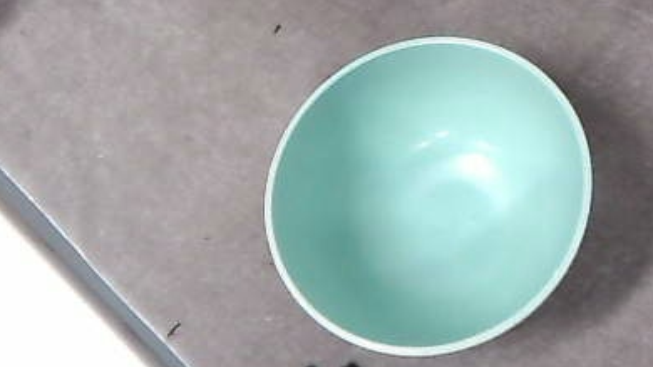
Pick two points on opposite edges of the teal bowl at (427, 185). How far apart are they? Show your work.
Actual span ≈ 12.1 cm
Opposite edges: (267, 196), (590, 196)
Span in the image = 590 − 267 = 323 px
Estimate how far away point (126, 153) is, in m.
0.39
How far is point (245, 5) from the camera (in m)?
0.39
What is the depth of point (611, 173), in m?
0.30
